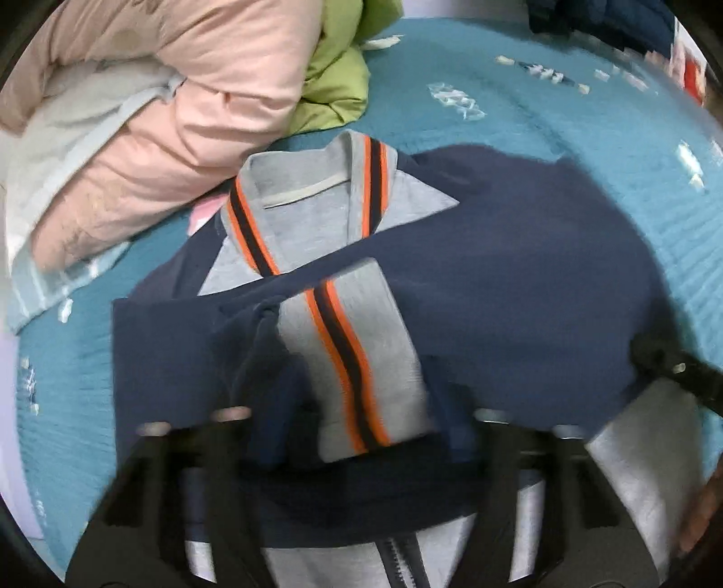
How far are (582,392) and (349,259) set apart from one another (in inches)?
5.71

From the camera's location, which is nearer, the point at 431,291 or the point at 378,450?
the point at 378,450

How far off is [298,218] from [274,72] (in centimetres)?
12.7

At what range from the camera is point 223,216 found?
184mm

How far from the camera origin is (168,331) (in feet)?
0.50

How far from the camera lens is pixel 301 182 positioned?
19.1cm

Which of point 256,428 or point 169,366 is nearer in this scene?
point 256,428

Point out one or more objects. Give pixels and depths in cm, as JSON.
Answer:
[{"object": "pink quilt", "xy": [171, 113], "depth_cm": 14.6}, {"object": "navy jacket", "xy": [519, 281], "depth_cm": 13.2}, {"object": "teal bedspread", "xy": [564, 113], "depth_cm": 20.9}, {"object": "green quilt", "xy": [339, 76], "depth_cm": 22.8}]

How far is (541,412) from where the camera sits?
0.333 feet

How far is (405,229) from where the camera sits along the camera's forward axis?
6.23 inches

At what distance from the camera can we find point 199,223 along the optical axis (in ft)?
0.65

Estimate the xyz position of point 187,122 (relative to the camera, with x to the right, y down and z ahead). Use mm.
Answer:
(-137, -133, 154)

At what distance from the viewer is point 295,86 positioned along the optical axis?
0.18m

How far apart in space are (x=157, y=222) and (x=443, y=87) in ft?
1.13

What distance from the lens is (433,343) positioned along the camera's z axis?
0.12 meters

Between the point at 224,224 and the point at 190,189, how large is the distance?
0.07 metres

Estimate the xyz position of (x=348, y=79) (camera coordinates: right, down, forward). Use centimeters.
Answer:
(-1.5, -23.0, 23.5)

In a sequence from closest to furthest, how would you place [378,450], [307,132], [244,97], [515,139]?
[378,450], [244,97], [515,139], [307,132]
